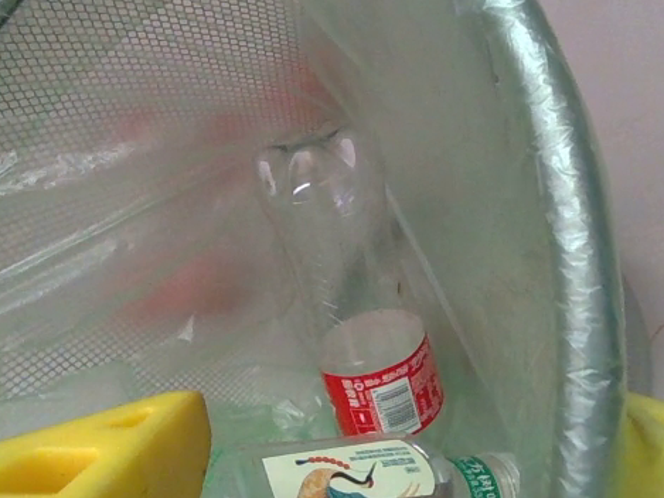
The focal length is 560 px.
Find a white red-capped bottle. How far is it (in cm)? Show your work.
Position in the image: (324, 186)
Edges: (303, 298), (402, 271)
Span in the image = √((402 - 303)² + (298 - 271)²) = 103 px
True span ≈ 4.9 cm
Distance = focal length · true span / span in the image = 560 · 4.9 / 103 = 26.6 cm
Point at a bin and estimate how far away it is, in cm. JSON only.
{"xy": [186, 21], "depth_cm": 21.4}
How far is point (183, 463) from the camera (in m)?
0.08
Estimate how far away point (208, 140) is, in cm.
25.9
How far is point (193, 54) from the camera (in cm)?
22.6
